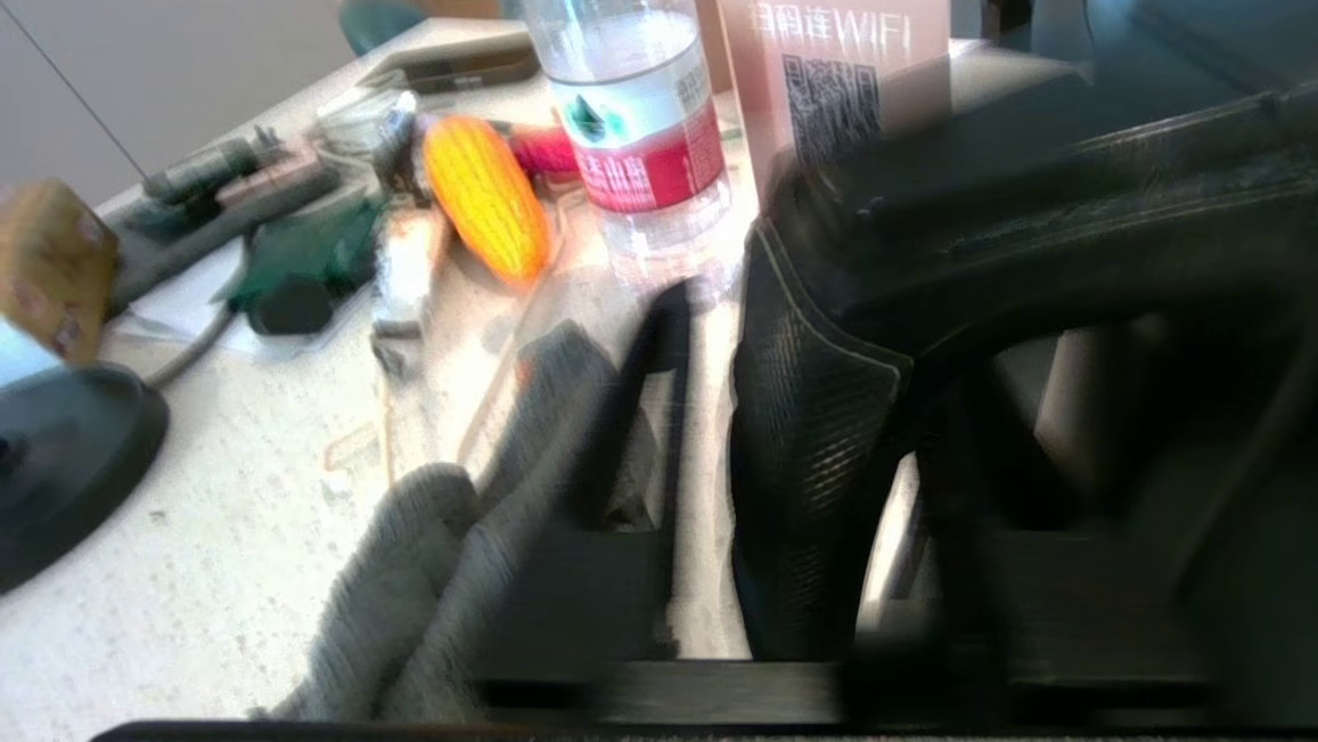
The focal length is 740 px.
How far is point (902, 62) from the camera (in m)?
0.279
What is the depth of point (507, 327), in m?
0.367
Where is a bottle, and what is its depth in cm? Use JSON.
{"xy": [610, 16], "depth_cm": 26.5}
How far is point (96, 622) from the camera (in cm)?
28.2
